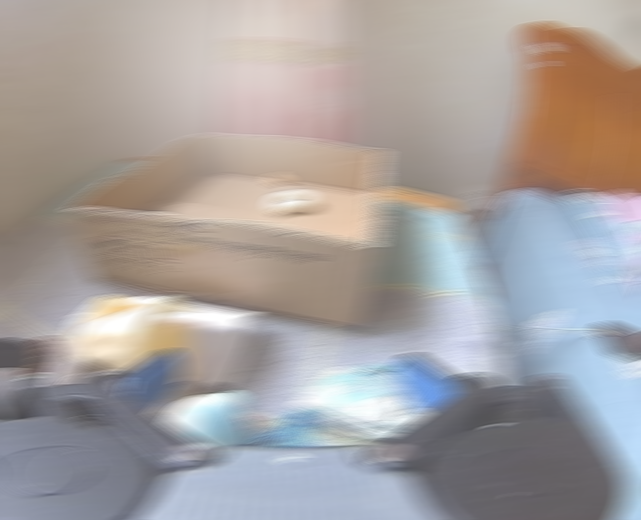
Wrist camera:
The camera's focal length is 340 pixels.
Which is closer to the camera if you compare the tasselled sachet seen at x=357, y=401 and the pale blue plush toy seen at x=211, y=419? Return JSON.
{"answer": "pale blue plush toy"}
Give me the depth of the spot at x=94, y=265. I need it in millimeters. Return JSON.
{"answer_mm": 263}
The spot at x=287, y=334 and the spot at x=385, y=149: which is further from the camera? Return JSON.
{"answer": "spot at x=385, y=149"}
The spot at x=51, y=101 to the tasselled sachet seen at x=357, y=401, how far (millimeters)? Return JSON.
{"answer_mm": 521}
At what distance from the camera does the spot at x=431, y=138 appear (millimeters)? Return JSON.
{"answer_mm": 1158}
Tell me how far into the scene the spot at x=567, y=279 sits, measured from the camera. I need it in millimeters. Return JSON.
{"answer_mm": 590}
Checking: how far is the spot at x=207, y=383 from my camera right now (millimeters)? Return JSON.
{"answer_mm": 206}
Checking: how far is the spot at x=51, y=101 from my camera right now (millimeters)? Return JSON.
{"answer_mm": 329}
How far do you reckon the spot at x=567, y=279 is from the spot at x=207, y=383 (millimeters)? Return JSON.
{"answer_mm": 718}
